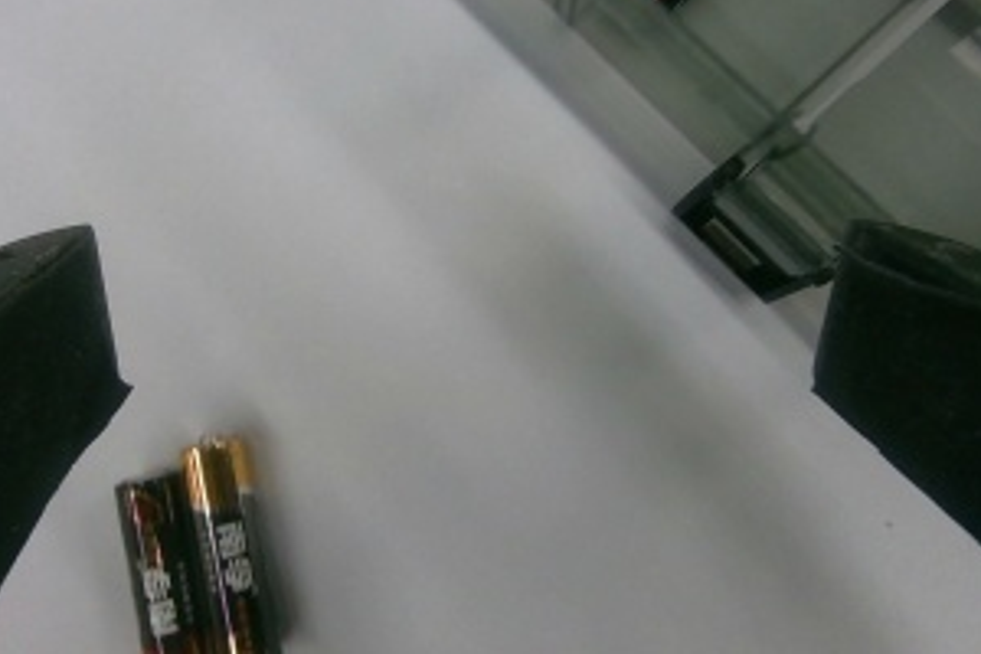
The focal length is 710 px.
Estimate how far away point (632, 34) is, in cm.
12.2
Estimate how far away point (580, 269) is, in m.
0.153
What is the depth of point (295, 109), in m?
0.165
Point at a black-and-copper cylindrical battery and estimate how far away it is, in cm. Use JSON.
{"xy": [155, 508], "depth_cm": 15.1}
